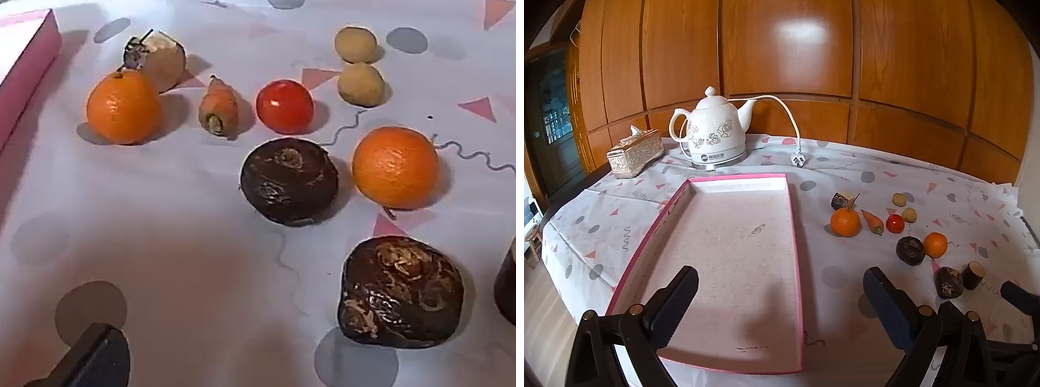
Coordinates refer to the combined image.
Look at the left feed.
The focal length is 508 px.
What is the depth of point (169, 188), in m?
0.233
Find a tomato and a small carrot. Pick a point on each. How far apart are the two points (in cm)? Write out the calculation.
Tomato: at (286, 105), depth ≈ 26.3 cm
Small carrot: at (220, 108), depth ≈ 25.7 cm
Gap across the image ≈ 3.4 cm
Depth gap = 26.3 − 25.7 = 0.6 cm
Total distance = √(gap across the image² + depth gap²) = √(3.4² + 0.6²) = 3.5 cm
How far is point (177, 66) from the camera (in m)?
0.293
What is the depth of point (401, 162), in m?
0.218
